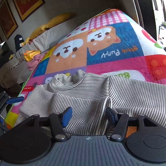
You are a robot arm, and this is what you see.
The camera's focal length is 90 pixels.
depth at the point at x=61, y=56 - 398 millimetres
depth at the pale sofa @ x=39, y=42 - 1357 millimetres
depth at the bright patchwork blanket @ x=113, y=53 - 293 millimetres
